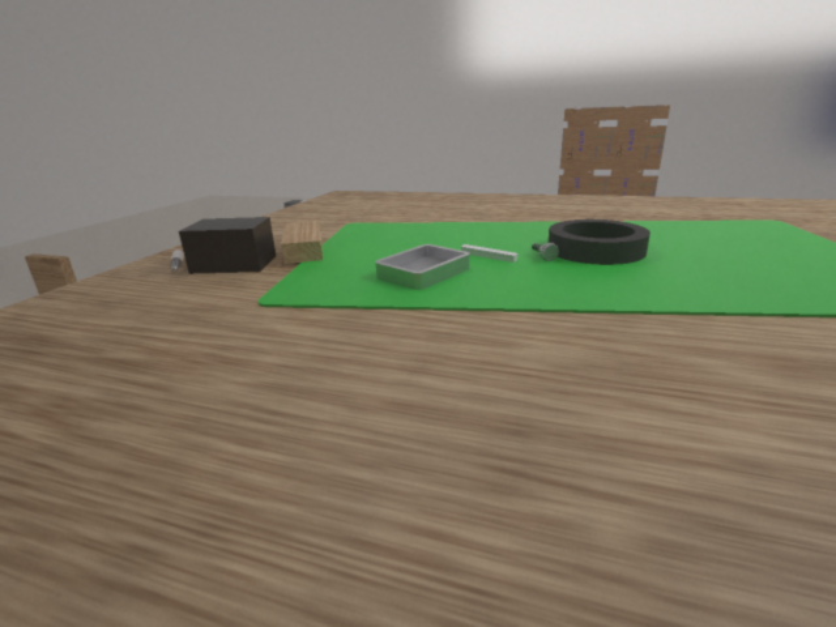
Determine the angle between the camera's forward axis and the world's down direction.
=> 66°
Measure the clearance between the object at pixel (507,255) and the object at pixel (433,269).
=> 3.7 cm
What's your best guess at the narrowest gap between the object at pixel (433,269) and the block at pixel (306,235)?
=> 9.2 cm
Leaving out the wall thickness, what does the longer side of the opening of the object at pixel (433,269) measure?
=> 7.3 cm
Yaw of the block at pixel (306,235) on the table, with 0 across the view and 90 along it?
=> 78°
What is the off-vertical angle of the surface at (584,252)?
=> 0°
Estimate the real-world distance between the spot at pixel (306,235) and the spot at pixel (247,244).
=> 7.2 cm
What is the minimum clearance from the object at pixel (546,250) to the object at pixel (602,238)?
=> 0.6 cm
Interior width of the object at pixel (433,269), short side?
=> 5.3 cm
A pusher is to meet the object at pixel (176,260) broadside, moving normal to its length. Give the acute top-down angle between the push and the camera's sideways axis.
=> 21°
